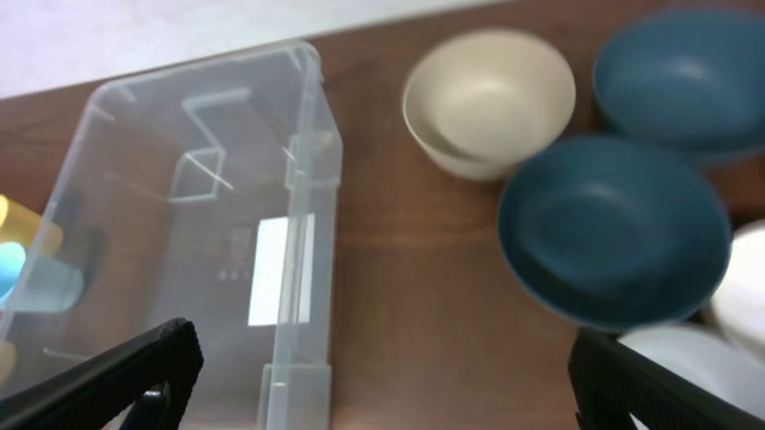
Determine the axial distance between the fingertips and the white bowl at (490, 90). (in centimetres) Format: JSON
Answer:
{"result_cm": 41.0}
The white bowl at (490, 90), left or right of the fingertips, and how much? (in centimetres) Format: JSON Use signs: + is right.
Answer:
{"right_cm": 13.0}
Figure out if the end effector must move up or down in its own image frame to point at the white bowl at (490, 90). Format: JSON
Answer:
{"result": "up"}
